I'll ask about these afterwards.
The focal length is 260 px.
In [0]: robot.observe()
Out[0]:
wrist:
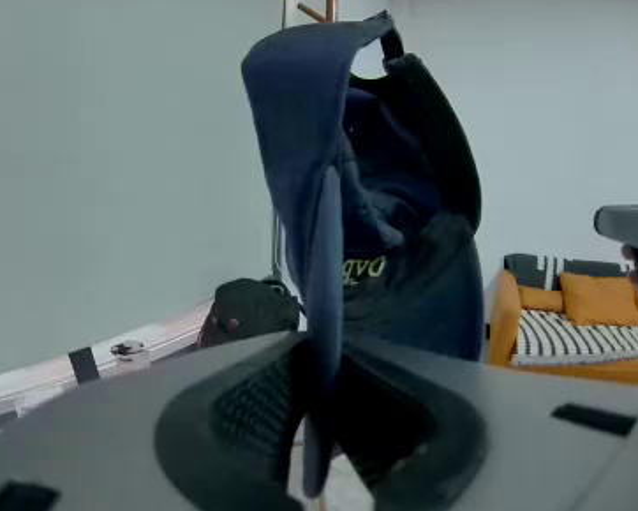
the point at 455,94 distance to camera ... 144.8 cm
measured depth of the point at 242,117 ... 92.6 cm
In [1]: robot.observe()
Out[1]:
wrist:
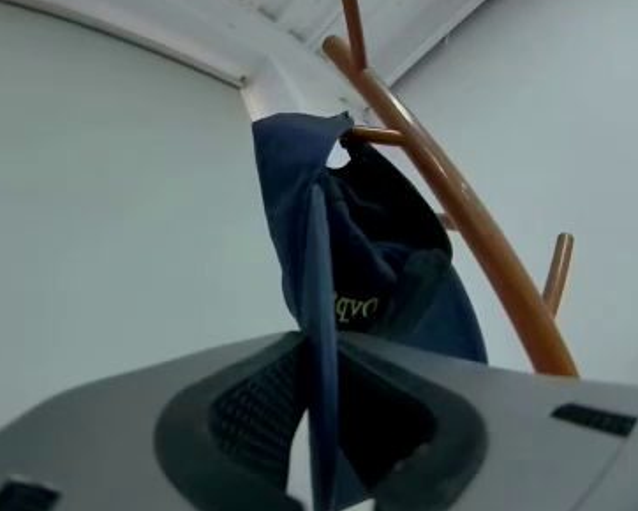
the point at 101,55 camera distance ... 54.7 cm
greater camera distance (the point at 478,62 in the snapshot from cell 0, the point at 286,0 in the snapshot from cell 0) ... The point at 478,62 in the snapshot from cell 0
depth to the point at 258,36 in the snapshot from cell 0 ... 84.8 cm
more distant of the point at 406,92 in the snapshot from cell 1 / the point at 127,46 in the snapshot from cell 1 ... The point at 406,92 in the snapshot from cell 1
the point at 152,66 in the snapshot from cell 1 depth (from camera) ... 69.0 cm
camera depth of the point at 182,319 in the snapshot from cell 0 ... 102.8 cm
